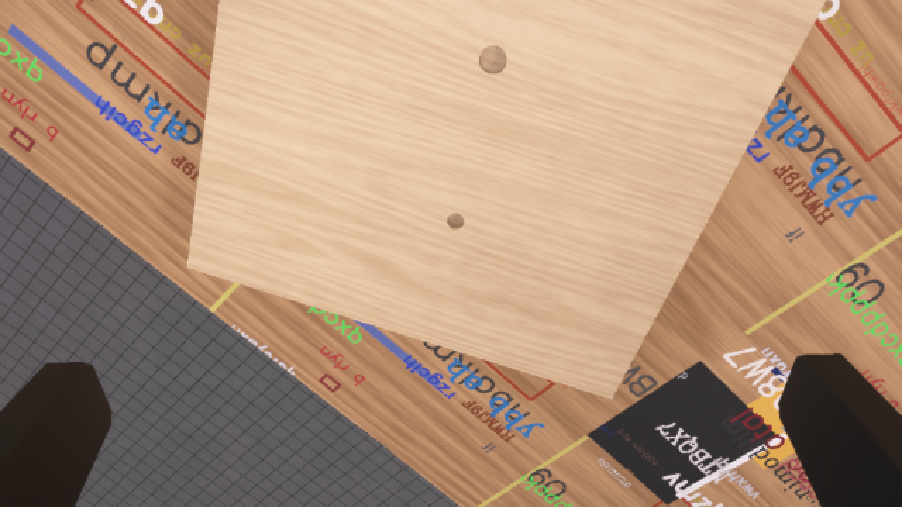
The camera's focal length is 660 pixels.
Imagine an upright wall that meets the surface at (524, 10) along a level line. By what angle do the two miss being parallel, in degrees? 90 deg
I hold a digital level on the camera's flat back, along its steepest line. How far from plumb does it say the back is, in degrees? 63 deg
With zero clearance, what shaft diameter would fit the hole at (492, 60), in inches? 0.4 in
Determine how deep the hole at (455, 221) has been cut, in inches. 0.2 in
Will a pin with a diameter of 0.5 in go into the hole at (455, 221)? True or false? false
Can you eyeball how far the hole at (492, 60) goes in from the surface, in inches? 0.2 in
